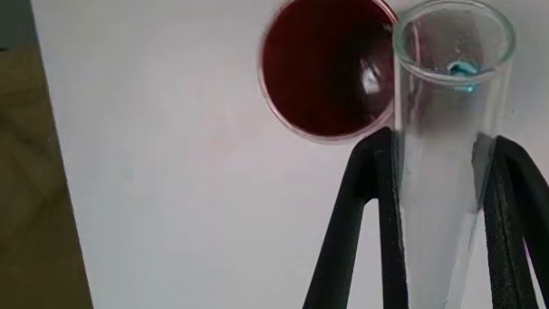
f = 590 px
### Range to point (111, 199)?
About 48.3 cm from the camera.

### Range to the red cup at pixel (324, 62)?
About 37.8 cm from the camera.

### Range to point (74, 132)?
About 49.5 cm from the camera.

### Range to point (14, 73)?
About 158.6 cm from the camera.

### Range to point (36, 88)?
About 156.1 cm from the camera.

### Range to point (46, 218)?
About 156.6 cm from the camera.

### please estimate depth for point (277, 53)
Around 33.1 cm.

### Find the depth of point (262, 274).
43.2 cm from the camera.

